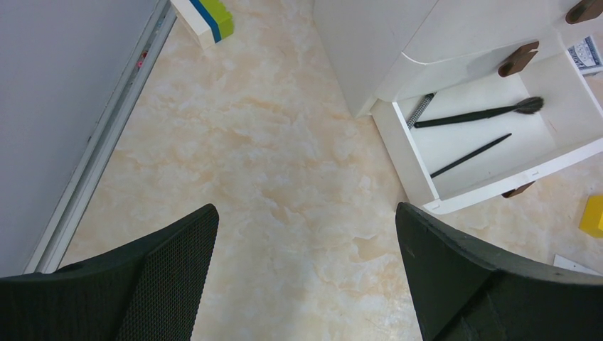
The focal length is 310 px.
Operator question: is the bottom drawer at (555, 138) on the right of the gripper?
Yep
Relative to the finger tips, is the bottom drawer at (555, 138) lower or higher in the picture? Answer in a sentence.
The bottom drawer at (555, 138) is higher in the picture.
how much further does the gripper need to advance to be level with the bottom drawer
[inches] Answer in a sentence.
It's 8.6 inches.
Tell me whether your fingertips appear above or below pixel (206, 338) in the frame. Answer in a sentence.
In the frame, the fingertips are above pixel (206, 338).
